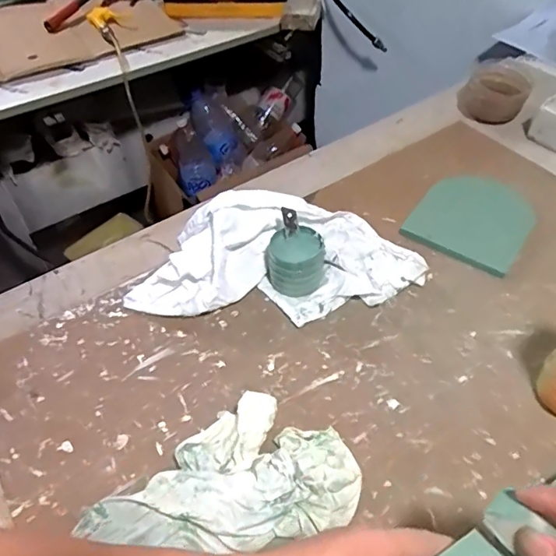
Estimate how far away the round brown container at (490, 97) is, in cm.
85.8
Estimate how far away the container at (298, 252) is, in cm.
60.3
